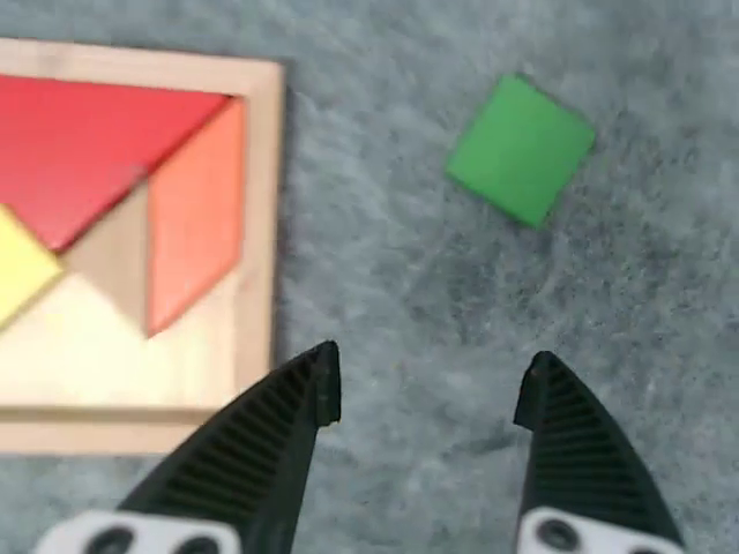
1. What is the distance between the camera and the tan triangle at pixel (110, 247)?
It's about 158 mm away.
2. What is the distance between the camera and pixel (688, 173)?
It's about 180 mm away.
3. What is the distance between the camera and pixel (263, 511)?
It's about 80 mm away.
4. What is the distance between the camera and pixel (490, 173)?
It's about 165 mm away.
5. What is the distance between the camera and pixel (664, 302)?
It's about 185 mm away.
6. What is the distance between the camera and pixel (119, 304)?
It's about 163 mm away.
